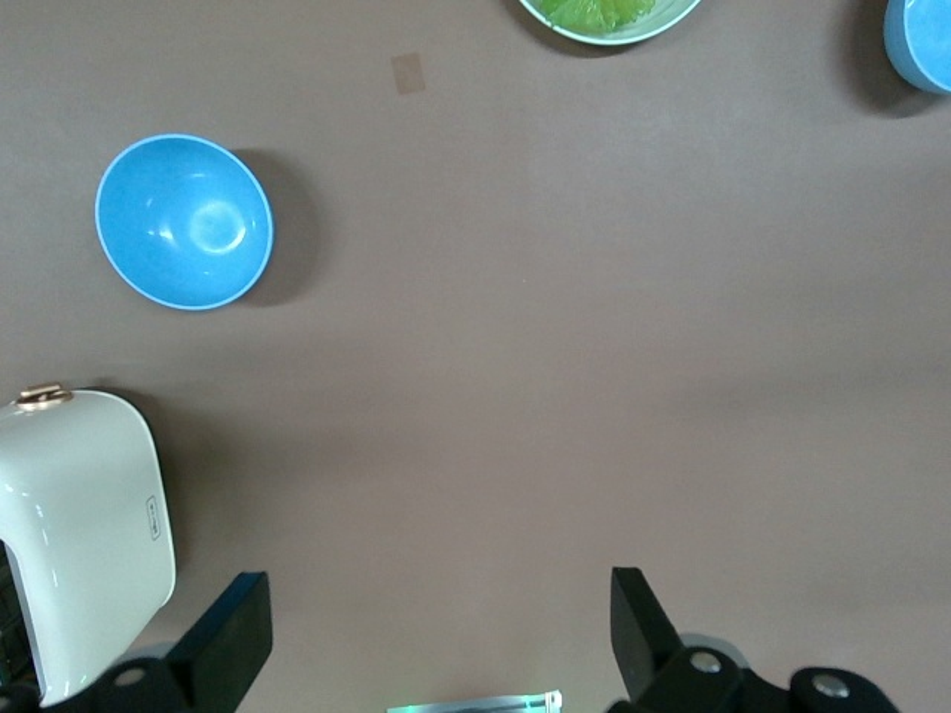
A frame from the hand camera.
Is the end effector positioned to the right of the white toaster?
A: No B: Yes
Answer:
B: Yes
what's the camera-frame offset from the blue bowl at (183, 211) to the white toaster at (83, 516) (left/right, up/down, forward/back)?
A: right: 53 millimetres, then down: 246 millimetres, then back: 47 millimetres B: right: 53 millimetres, then up: 246 millimetres, then back: 47 millimetres C: left: 53 millimetres, then down: 246 millimetres, then back: 47 millimetres D: left: 53 millimetres, then up: 246 millimetres, then back: 47 millimetres
Answer:
C: left: 53 millimetres, then down: 246 millimetres, then back: 47 millimetres
